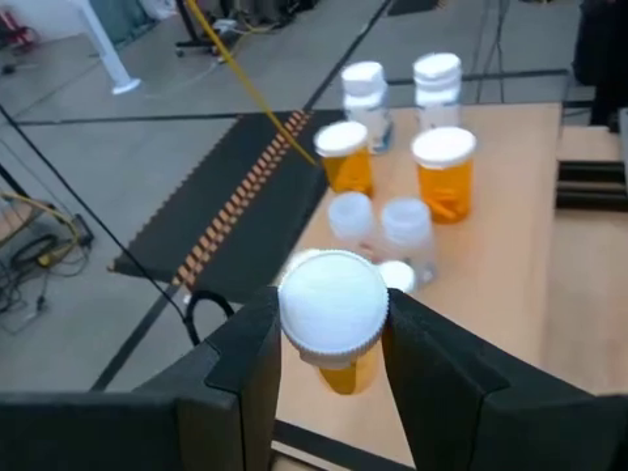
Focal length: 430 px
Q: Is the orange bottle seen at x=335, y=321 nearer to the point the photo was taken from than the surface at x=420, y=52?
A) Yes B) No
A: A
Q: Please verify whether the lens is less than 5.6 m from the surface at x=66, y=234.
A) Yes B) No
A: A
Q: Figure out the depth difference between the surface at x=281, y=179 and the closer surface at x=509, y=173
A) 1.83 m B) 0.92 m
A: A
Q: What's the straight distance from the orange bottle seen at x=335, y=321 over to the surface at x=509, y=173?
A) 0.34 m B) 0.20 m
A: A
